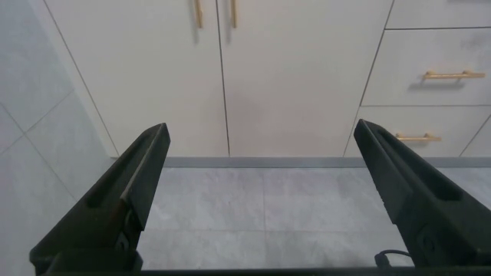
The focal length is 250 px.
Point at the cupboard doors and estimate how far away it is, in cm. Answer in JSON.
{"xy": [298, 77], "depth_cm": 70.0}
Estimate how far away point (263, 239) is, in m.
0.79
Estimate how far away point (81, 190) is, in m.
0.74
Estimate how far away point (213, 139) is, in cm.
85.7
